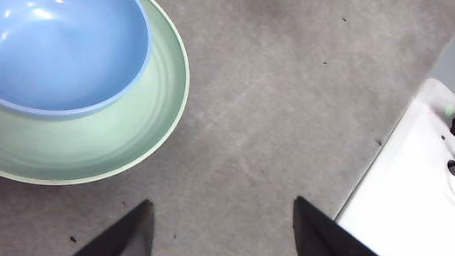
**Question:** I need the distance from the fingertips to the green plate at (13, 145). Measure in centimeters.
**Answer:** 21.5

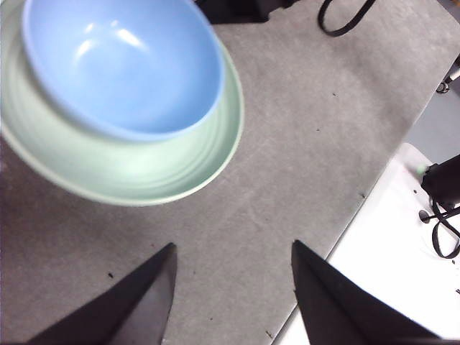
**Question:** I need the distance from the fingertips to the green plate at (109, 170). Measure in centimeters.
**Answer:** 17.8

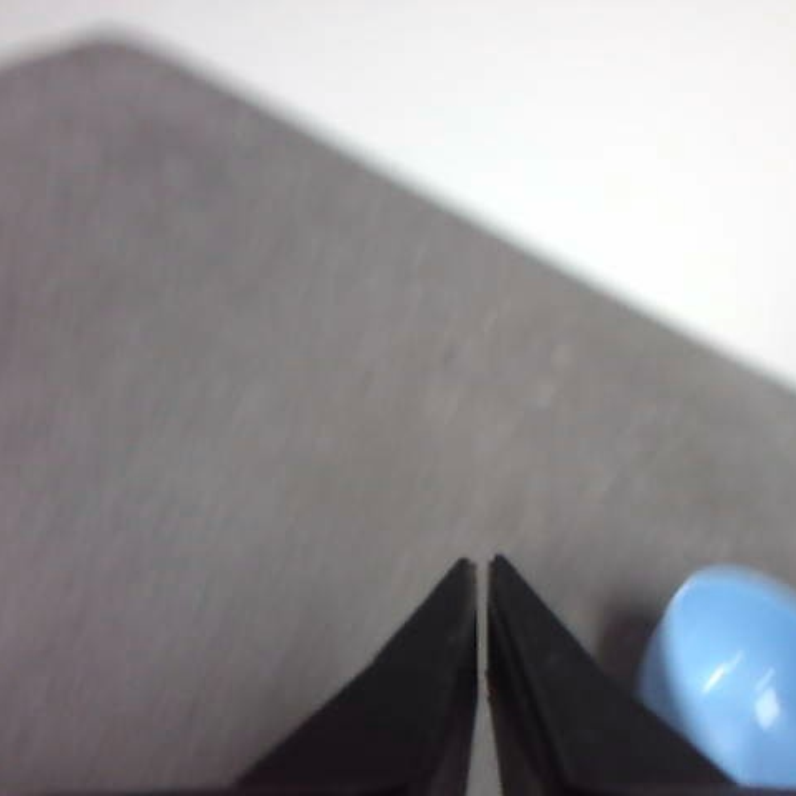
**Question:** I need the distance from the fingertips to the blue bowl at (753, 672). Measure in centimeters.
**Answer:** 29.0

